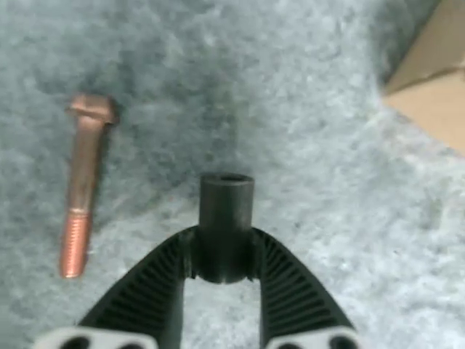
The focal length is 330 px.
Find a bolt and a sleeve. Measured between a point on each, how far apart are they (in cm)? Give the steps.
Bolt: pixel (83, 181), depth ≈ 12.8 cm
Sleeve: pixel (225, 218), depth ≈ 9.7 cm
Offset across the image ≈ 5.8 cm
Depth offset = 12.8 - 9.7 = 3.1 cm
Distance = √(offset across the image² + depth offset²) = √(5.8² + 3.1²) = 6.6 cm
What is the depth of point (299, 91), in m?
0.141
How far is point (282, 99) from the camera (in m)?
0.141
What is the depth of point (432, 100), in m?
0.119
